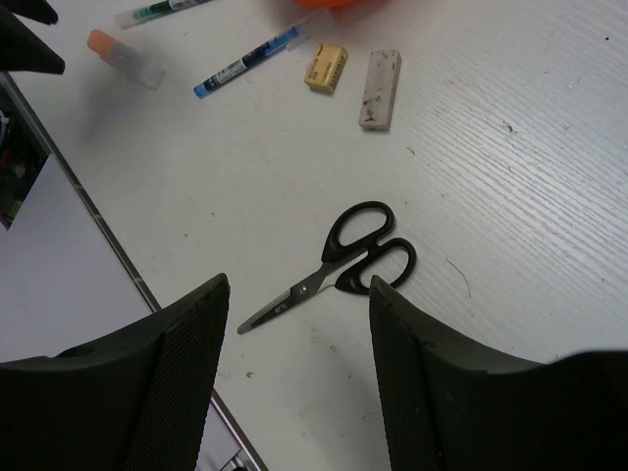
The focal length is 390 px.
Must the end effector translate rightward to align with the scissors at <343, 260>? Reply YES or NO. YES
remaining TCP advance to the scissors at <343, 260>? 0.082 m
